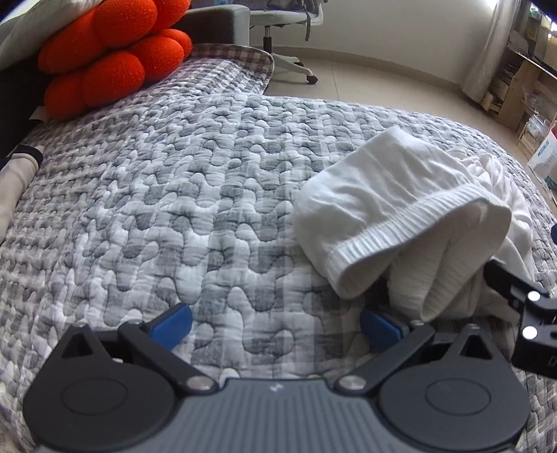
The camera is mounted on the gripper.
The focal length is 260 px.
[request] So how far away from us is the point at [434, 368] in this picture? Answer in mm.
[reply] Somewhere near 61 mm.
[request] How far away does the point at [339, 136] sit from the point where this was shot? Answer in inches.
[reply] The point at [339, 136] sits about 9.9 in away.
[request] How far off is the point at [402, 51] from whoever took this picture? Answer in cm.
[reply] I'd say 148.6 cm.
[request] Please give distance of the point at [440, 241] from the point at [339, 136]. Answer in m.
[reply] The distance is about 0.168 m.
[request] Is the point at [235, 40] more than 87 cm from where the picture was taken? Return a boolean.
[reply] false
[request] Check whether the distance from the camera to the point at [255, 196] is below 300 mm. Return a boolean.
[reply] true
